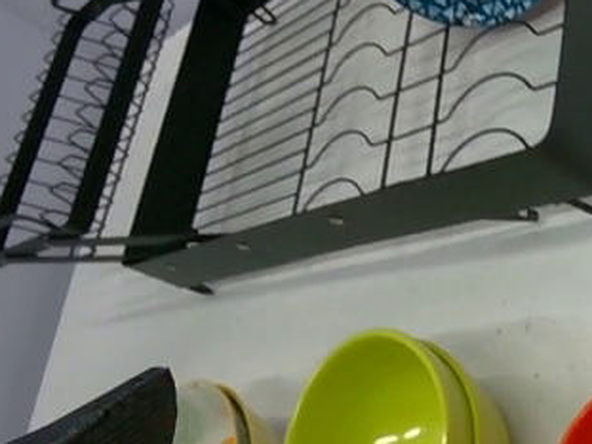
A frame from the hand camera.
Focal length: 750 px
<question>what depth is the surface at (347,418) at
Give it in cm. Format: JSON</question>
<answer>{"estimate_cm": 36.6}</answer>
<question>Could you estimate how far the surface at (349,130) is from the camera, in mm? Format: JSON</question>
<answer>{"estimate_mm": 522}</answer>
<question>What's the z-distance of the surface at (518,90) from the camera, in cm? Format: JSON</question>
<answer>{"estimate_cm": 41.1}</answer>
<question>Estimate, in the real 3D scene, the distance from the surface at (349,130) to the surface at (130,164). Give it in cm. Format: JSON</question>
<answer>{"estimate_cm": 41.3}</answer>
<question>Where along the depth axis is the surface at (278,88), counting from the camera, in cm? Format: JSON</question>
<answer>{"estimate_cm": 64.1}</answer>
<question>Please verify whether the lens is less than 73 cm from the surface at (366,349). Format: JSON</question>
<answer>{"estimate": true}</answer>
